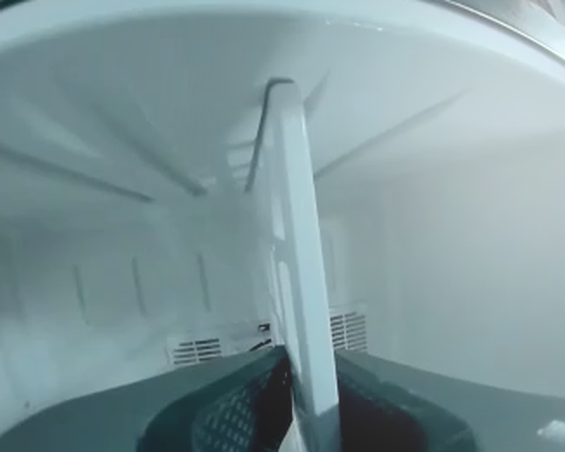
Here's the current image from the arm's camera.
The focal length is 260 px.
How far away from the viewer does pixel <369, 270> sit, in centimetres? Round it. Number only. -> 25
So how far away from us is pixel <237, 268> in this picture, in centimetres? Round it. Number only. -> 23
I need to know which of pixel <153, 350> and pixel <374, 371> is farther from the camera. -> pixel <153, 350>
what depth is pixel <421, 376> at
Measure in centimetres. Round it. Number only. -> 7
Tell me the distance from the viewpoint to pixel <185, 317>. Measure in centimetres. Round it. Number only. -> 22
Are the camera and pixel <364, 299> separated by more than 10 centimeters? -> yes
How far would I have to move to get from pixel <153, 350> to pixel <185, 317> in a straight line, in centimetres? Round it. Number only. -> 5
